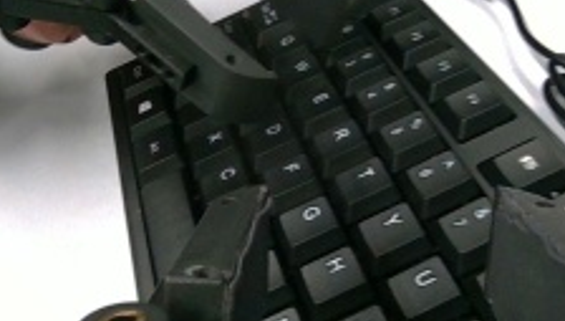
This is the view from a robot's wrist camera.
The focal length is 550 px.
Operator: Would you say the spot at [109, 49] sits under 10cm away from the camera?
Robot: no
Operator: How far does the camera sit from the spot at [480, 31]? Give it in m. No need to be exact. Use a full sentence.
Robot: The depth of the spot at [480, 31] is 0.22m.
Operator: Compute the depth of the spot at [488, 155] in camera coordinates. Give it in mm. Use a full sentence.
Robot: The spot at [488, 155] is at a depth of 154mm.
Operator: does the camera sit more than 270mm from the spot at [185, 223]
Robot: no
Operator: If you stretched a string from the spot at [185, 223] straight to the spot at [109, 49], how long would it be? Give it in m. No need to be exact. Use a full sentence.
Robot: From the spot at [185, 223] to the spot at [109, 49] it is 0.14m.
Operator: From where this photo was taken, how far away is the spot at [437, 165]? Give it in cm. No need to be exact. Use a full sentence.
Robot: From where the picture was taken, the spot at [437, 165] is about 15cm away.
